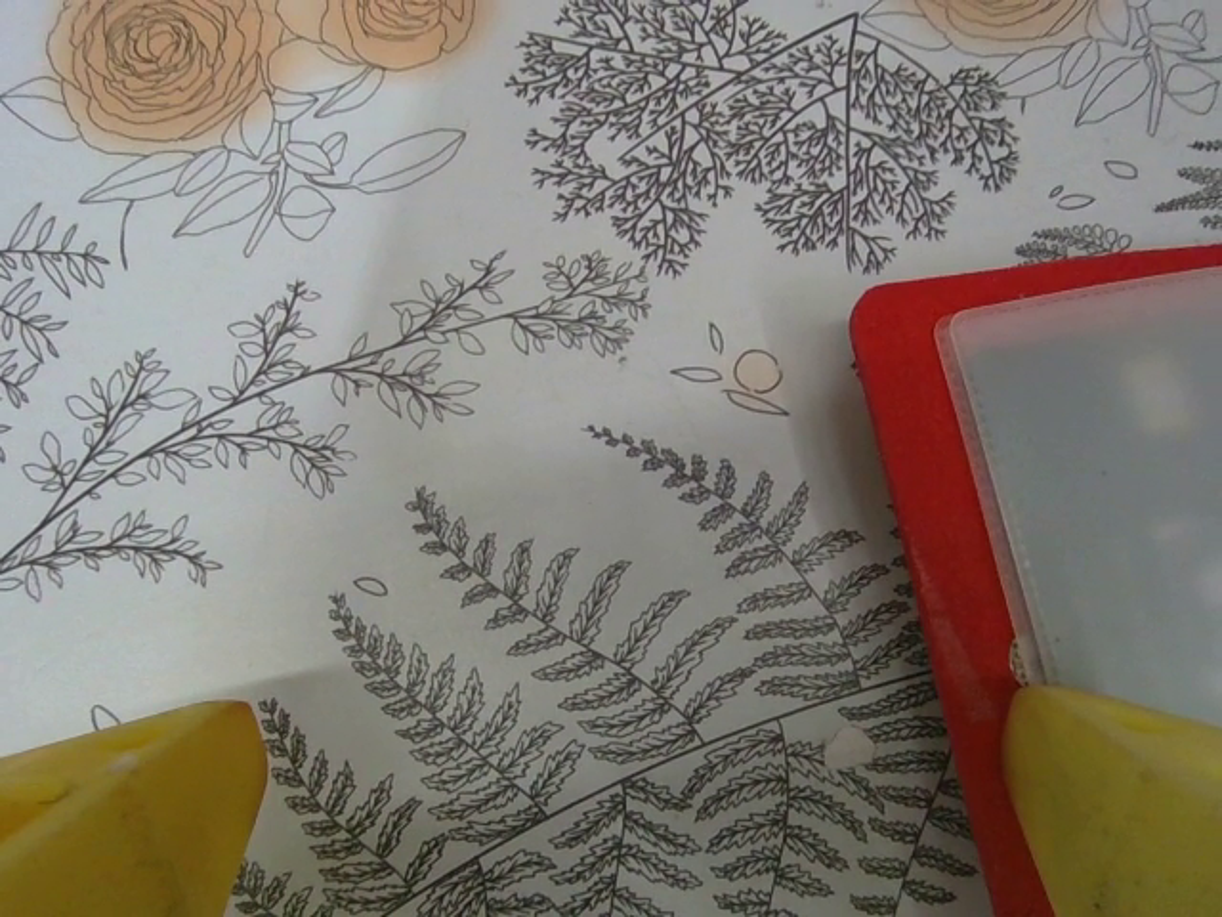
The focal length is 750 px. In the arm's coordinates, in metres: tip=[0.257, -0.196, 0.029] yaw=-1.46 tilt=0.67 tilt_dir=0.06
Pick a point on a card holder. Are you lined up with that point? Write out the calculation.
Card holder: at (909, 516)
Going straight down, the gripper lands at: (627, 716)
Error right in the image: about 0.039 m
Error up in the image: about 0.027 m
Image right, in the arm's axes = (cos(yaw), sin(yaw)) = (cos(-1.46), sin(-1.46)) = (0.111, -0.994)
Image up, in the arm's axes = (-sin(yaw), cos(yaw)) = (0.994, 0.111)
Move = error right * image right + error up * image up = 0.039 * (0.111, -0.994) + 0.027 * (0.994, 0.111) = (0.031, -0.036) m
Goal = tip + move = (0.257, -0.196) + (0.031, -0.036) = (0.288, -0.232) m
Length of the move = sqrt(0.031^2 + (-0.036)^2) = 0.048 m
Lined up (within 0.02 m)? 0.048 >= 0.02, so no
